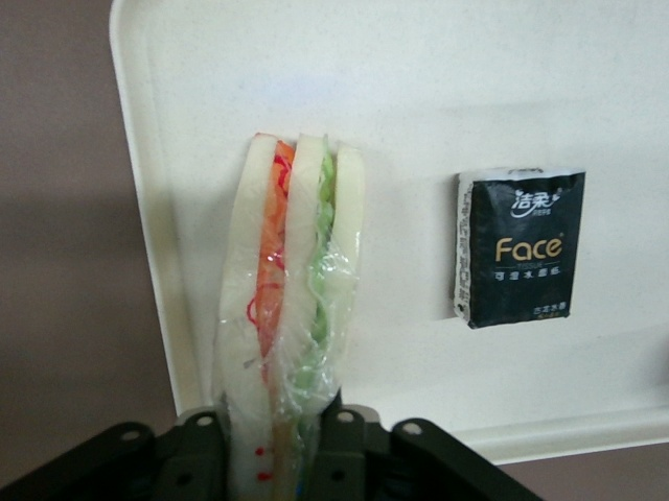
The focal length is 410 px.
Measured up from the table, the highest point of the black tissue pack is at 27 mm.
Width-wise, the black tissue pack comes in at 54 mm.
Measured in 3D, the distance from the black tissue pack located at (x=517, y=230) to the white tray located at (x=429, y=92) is 76 mm.
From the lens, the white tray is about 188 mm away.
